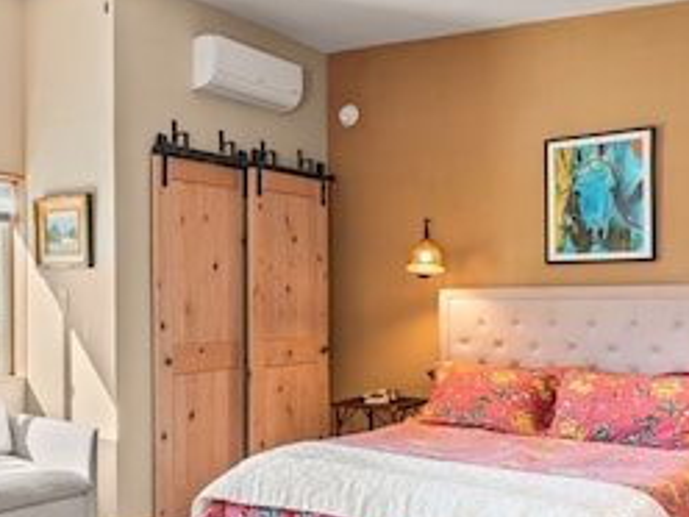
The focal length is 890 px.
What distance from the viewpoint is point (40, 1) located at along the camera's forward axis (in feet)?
16.2

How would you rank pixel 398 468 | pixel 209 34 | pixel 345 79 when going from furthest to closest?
1. pixel 345 79
2. pixel 209 34
3. pixel 398 468

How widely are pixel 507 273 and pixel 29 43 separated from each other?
3194 mm

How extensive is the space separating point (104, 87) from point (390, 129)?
7.11 feet

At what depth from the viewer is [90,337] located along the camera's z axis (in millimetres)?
4660

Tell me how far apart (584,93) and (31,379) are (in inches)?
143

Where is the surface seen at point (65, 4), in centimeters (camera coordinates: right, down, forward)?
(-156, -142, 483)

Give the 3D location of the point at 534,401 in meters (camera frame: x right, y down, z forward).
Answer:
(0.99, 0.78, 5.04)

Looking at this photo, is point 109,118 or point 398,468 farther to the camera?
point 109,118

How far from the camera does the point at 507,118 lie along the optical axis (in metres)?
5.75

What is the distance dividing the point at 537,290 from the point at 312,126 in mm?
1875

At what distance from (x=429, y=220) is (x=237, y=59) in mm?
1659

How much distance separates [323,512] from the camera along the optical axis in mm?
3513

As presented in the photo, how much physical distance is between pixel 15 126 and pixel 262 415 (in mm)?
2306

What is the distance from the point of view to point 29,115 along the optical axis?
196 inches

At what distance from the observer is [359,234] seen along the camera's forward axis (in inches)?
245

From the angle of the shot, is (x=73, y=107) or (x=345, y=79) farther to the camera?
(x=345, y=79)

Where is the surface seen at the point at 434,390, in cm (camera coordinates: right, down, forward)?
(49, 77, 530)

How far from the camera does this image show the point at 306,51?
618 centimetres

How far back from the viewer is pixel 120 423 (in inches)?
180

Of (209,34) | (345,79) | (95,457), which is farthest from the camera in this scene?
(345,79)

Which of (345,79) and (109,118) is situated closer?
(109,118)

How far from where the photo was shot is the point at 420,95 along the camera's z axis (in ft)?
19.8
